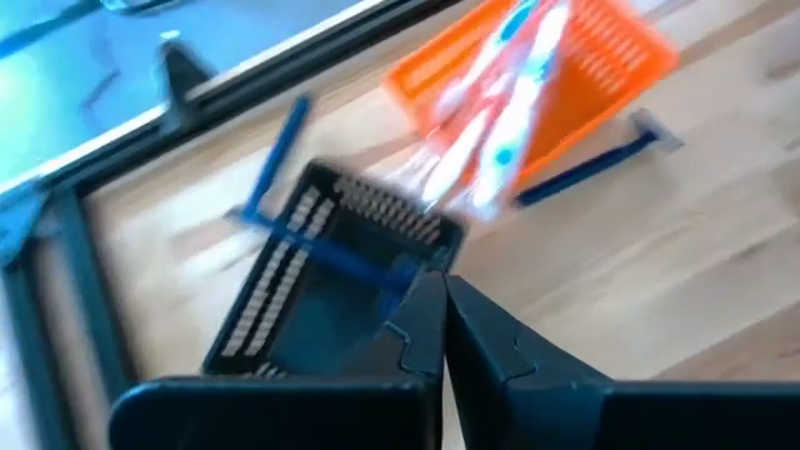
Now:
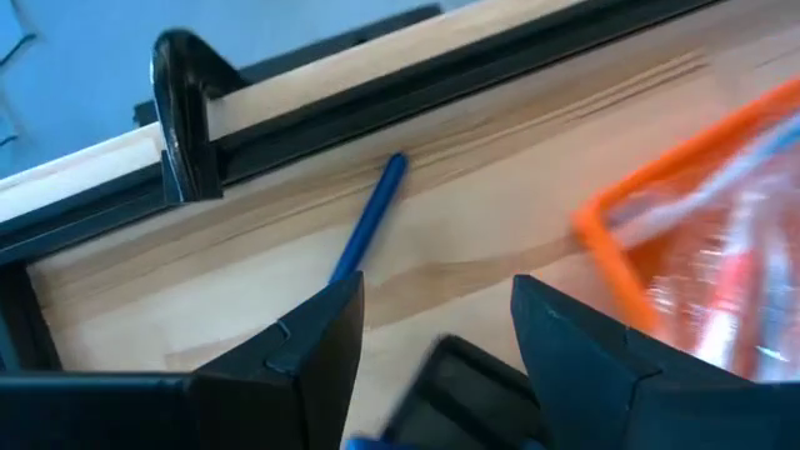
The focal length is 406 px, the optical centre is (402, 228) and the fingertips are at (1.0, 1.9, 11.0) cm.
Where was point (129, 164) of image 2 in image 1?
[142, 121]
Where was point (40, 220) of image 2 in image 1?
[89, 160]
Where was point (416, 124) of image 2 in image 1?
[320, 77]
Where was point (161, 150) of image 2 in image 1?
[162, 109]
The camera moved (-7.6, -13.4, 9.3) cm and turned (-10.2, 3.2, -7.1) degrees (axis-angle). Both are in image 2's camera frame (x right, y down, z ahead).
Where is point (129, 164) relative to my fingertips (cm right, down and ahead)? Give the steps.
In image 1: (142, 121)
Lens distortion: small
Corrected for the turn = (142, 121) rotated by (10.2, -3.2, 7.1) degrees = (109, -5)
Shift in y = -5 - 164 = -169 px
Pixels from centre = -5 - 228 = -233 px
Depth = (focal length * move down - pixels from centre * move ahead) / shift = (406 * (-13.4) - (-233) * 9.3) / (-169) = (-5440.4 - (-2166.9)) / (-169) = -3273.5 / (-169) = 19.4 cm
Right of the camera = (x - centre x) * depth / focal length = (129 - 402) * 19.4 / 406 = -13.0 cm
Down from the camera = (y - centre y) * depth / focal length = (164 - 228) * 19.4 / 406 = -3.1 cm
From the fingertips = (right, down, depth) - fingertips = (-13.0, -3.1, 19.4) - (1.0, 1.9, 11.0) = (-14.0, -5.0, 8.4) cm
Is that point where the fingertips would close? no
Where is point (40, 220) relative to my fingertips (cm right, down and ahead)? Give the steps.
In image 1: (89, 160)
Lens distortion: small
Corrected for the turn = (89, 160) rotated by (10.2, -3.2, 7.1) degrees = (48, 33)
Shift in y = 33 - 220 = -187 px
Pixels from centre = 33 - 228 = -195 px
Depth = (focal length * move down - pixels from centre * move ahead) / shift = (406 * (-13.4) - (-195) * 9.3) / (-187) = (-5440.4 - (-1813.5)) / (-187) = -3626.9 / (-187) = 19.4 cm
Right of the camera: about -17.5 cm
Down from the camera: about -0.4 cm
From the fingertips = (right, down, depth) - fingertips = (-17.5, -0.4, 19.4) - (1.0, 1.9, 11.0) = (-18.5, -2.3, 8.4) cm
Is that point where the fingertips would close? no
